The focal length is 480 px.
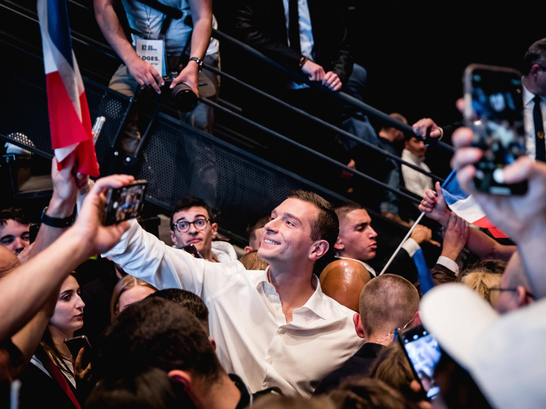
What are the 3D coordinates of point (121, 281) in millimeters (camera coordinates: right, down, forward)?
(-864, 441, 2704)

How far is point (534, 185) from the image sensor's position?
1.15 metres

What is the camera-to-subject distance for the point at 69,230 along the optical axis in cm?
138

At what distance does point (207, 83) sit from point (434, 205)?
1.91 metres

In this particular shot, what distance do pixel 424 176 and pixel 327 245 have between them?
278 centimetres

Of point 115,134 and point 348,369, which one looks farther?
point 115,134

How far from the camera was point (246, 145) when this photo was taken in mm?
5089

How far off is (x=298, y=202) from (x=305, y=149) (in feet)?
3.40

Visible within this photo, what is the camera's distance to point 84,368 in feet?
7.61

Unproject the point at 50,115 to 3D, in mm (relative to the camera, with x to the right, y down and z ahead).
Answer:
(-808, -322, 1720)

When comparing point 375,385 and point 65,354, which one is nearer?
point 375,385

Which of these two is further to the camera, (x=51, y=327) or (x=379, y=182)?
(x=379, y=182)

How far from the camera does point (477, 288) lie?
2.29 m

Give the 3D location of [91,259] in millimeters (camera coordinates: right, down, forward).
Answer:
(-1455, 442, 3807)

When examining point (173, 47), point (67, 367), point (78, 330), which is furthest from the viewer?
point (173, 47)

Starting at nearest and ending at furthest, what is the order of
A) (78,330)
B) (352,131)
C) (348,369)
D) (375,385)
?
1. (375,385)
2. (348,369)
3. (78,330)
4. (352,131)

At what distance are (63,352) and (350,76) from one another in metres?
3.87

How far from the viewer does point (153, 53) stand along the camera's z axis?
127 inches

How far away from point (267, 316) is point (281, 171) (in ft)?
5.22

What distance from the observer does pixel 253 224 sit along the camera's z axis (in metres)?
3.58

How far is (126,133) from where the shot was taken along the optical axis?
3471mm

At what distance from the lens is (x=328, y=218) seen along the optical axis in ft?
9.02

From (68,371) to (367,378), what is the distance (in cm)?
164
